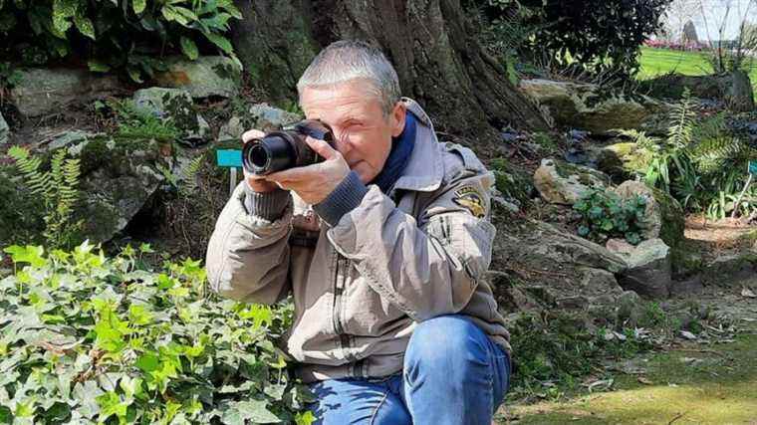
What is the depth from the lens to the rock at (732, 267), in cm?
690.6
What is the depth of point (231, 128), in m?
5.316
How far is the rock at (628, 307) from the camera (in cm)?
539.5
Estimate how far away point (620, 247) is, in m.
6.641
